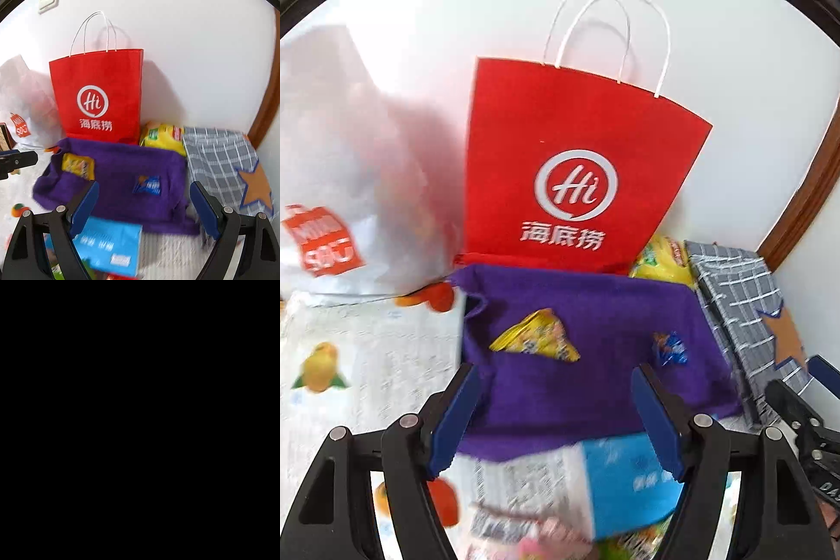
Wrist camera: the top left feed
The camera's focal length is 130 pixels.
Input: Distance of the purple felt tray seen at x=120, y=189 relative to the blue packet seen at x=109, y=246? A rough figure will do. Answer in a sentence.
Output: The purple felt tray seen at x=120, y=189 lies at a distance from the blue packet seen at x=109, y=246 of about 14 cm.
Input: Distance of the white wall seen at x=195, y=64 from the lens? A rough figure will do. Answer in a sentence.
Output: The white wall seen at x=195, y=64 has a depth from the camera of 31 cm.
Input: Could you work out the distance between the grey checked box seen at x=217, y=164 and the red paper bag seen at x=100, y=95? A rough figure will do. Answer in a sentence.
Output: A straight line from the grey checked box seen at x=217, y=164 to the red paper bag seen at x=100, y=95 would be 35 cm long.
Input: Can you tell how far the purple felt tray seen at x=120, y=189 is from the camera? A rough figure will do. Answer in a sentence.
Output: The purple felt tray seen at x=120, y=189 sits 28 cm from the camera.
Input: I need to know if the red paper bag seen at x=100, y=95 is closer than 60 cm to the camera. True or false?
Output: true
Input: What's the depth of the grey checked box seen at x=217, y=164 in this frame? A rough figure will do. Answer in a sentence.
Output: From the viewpoint of this photo, the grey checked box seen at x=217, y=164 is 32 cm away.
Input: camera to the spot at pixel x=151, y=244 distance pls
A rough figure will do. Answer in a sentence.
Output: The distance from the camera to the spot at pixel x=151, y=244 comes out to 19 cm.
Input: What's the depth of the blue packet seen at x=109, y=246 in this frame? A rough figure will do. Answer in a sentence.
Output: The camera sees the blue packet seen at x=109, y=246 at a depth of 14 cm.
